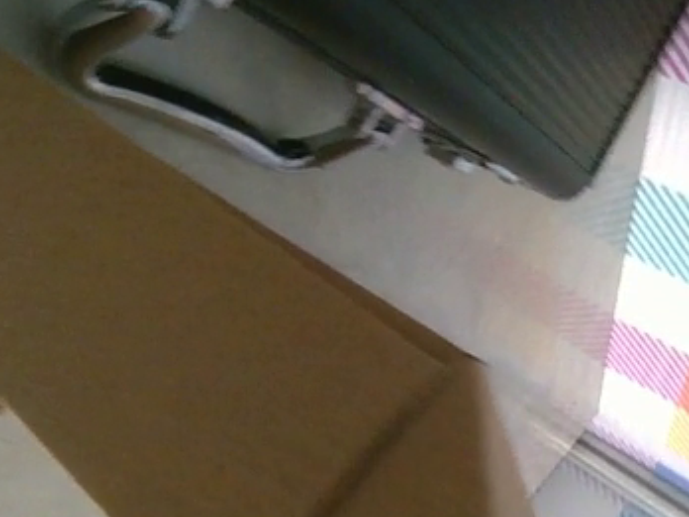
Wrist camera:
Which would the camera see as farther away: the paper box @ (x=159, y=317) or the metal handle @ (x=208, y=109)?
metal handle
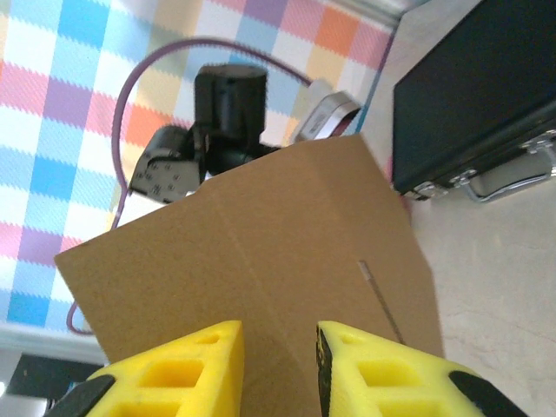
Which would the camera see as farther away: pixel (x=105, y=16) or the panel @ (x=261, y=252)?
pixel (x=105, y=16)
